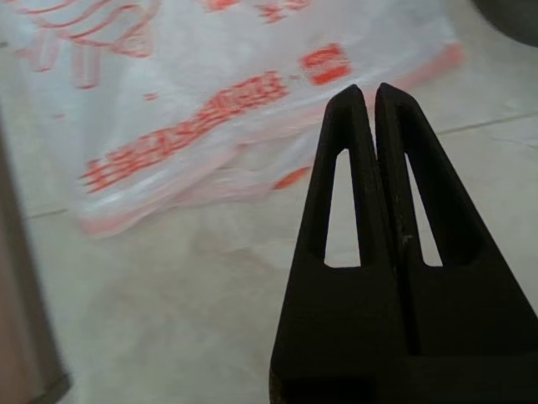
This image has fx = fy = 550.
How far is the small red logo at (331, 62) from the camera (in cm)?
48.6
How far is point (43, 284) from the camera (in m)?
0.570
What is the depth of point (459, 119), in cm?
53.3
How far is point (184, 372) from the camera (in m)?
0.565
